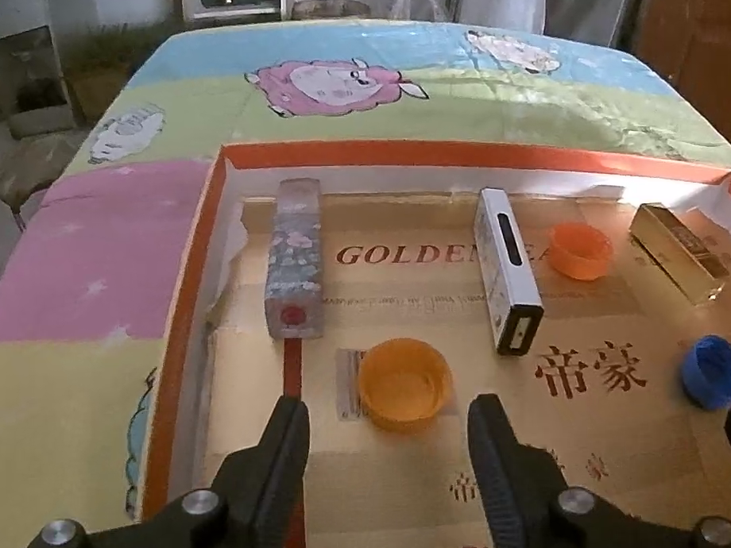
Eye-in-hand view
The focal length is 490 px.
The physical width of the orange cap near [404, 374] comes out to 3.0 centimeters.
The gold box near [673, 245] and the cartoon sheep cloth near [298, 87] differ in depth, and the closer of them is the gold box.
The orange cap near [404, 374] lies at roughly 15.7 centimeters from the camera.
